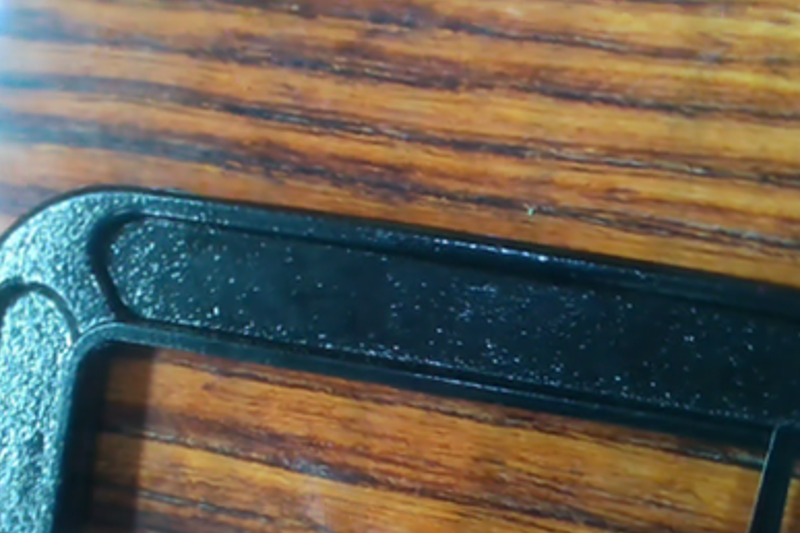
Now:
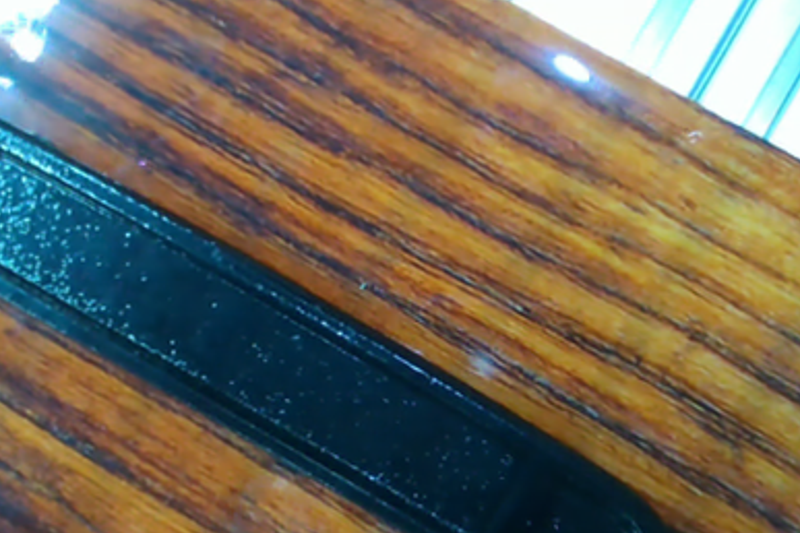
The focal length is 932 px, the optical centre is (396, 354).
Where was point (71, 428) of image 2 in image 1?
[300, 456]
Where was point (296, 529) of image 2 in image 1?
[553, 474]
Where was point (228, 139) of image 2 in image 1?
[344, 118]
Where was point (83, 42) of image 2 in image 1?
[169, 80]
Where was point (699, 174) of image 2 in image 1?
out of view
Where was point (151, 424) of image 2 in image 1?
[374, 424]
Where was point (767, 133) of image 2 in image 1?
out of view
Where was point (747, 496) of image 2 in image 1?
out of view
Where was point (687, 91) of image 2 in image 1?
out of view
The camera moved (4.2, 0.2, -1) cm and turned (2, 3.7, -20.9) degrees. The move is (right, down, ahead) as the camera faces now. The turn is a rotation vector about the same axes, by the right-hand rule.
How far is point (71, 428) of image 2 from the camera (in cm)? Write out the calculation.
Same point in image 1: (300, 456)
Lens distortion: small
With the camera's turn undone = (300, 456) rotated by (-2, -3.7, 20.9) degrees = (203, 437)
Shift in x = 203 − 71 = 132 px
Pixels from centre = 203 − 396 = -193 px
Depth = (focal length × move right − pixels from centre × move ahead) ÷ shift = (932 × 4.2 − (-193) × (-1)) ÷ 132 = (3914.4 − 193) ÷ 132 = 3721.4 ÷ 132 = 28.2 cm
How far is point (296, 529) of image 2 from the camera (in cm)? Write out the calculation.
Same point in image 1: (553, 474)
Lens distortion: small
With the camera's turn undone = (553, 474) rotated by (-2, -3.7, 20.9) degrees = (435, 543)
Shift in x = 435 − 296 = 139 px
Pixels from centre = 435 − 396 = 39 px
Depth = (focal length × move right − pixels from centre × move ahead) ÷ shift = (932 × 4.2 − 39 × (-1)) ÷ 139 = (3914.4 − (-39)) ÷ 139 = 3953.4 ÷ 139 = 28.4 cm
